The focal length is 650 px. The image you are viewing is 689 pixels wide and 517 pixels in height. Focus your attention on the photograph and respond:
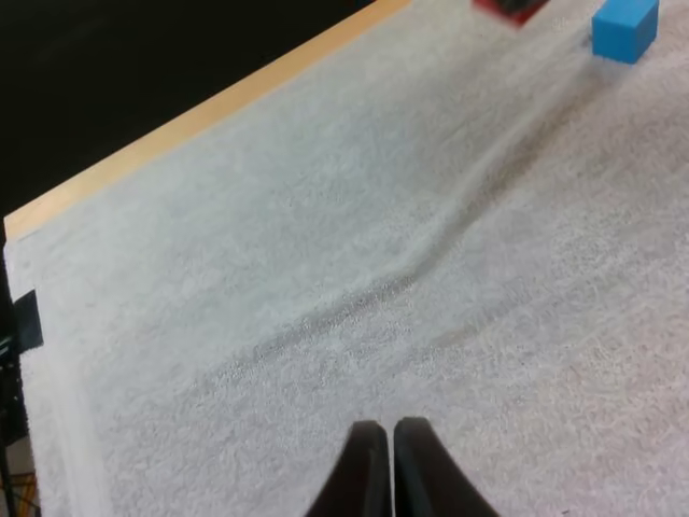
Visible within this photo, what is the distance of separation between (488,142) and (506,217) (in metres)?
0.08

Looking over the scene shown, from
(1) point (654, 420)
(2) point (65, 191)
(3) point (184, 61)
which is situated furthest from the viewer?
(3) point (184, 61)

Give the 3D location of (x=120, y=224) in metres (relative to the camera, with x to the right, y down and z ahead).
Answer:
(-0.237, -0.046, 0.658)

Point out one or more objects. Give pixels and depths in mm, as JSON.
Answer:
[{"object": "blue cube", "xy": [624, 29], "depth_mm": 534}, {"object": "white mat", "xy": [323, 269], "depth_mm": 545}]

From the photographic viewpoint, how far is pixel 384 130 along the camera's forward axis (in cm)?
61.1

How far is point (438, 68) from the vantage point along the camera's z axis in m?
0.64

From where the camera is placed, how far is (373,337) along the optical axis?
0.49m

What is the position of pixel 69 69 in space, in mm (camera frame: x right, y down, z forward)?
(-370, -257, 848)

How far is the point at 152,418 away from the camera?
20.30 inches

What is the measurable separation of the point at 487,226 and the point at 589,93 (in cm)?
15.5

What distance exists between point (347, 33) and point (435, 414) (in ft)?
1.47

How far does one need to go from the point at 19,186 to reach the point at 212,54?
0.27 metres

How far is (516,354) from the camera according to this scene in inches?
17.74

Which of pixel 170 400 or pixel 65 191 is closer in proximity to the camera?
pixel 170 400

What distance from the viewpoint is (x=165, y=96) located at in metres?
0.76

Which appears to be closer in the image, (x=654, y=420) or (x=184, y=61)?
(x=654, y=420)

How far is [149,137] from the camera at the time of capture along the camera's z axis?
72.5cm

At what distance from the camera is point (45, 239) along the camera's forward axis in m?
0.68
